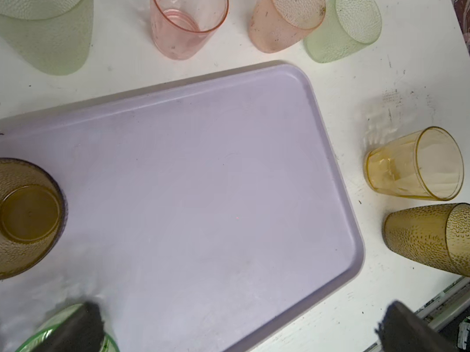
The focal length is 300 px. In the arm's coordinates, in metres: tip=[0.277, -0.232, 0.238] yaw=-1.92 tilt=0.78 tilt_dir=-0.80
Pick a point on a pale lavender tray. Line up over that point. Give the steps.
Pale lavender tray: pixel (211, 237)
Where the gripper would land: (152, 249)
Gap right in the picture: about 0.061 m
Gap up in the picture: about 0.011 m
Picture right, in the arm's axes = (cos(yaw), sin(yaw)) = (cos(-1.92), sin(-1.92)) = (-0.342, -0.940)
Picture up, in the arm's axes = (-sin(yaw), cos(yaw)) = (0.940, -0.342)
Move = gap right * picture right + gap up * picture up = 0.061 * (-0.342, -0.940) + 0.011 * (0.940, -0.342) = (-0.011, -0.061) m
Goal = tip + move = (0.277, -0.232) + (-0.011, -0.061) = (0.266, -0.293) m
Distance to move = sqrt((-0.011)^2 + (-0.061)^2) = 0.062 m
Lined up before the move (within 0.02 m)? 0.062 >= 0.02, so no
